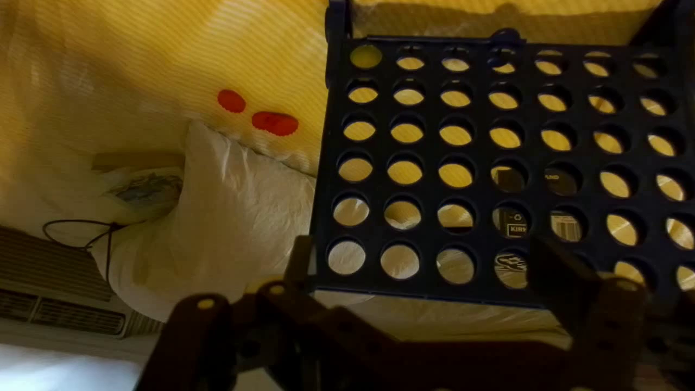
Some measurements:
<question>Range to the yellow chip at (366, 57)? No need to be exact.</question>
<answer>Approximately 31cm.</answer>
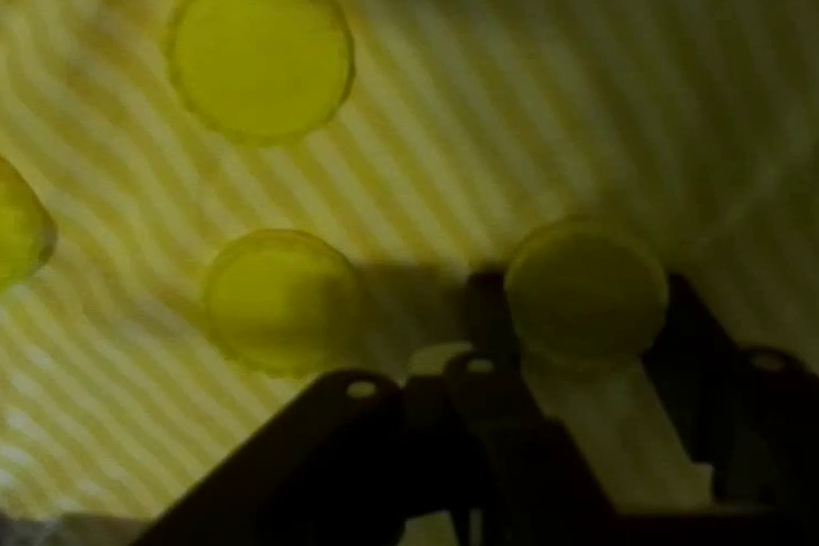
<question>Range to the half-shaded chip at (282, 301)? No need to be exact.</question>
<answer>Approximately 16cm.</answer>
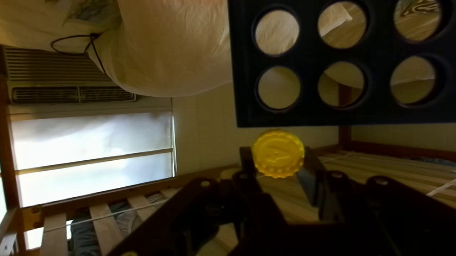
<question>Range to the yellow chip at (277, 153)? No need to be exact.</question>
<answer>Approximately 16cm.</answer>
